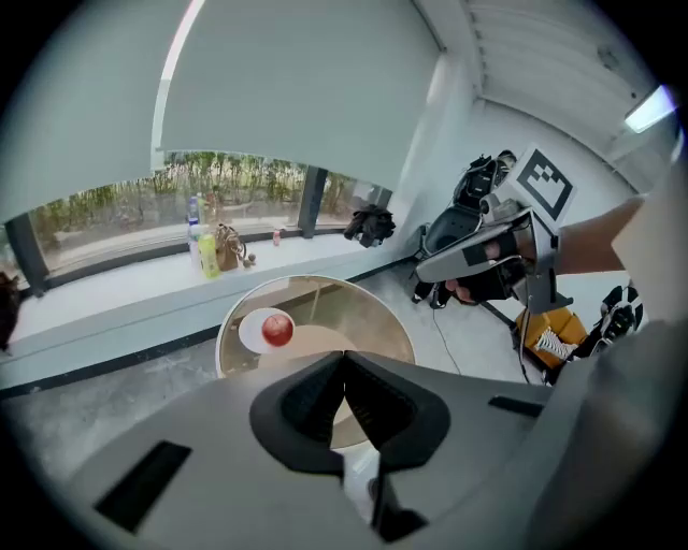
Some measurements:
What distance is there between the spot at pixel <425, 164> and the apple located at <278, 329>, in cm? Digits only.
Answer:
176.1
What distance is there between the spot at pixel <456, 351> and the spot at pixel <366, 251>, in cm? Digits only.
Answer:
118.2
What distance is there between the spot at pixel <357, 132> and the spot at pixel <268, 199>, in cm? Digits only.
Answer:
72.2
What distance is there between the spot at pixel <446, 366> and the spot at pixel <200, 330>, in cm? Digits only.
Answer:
161.4
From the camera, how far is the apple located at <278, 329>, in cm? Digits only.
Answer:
37.4
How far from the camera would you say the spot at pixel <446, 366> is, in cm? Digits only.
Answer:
101.6
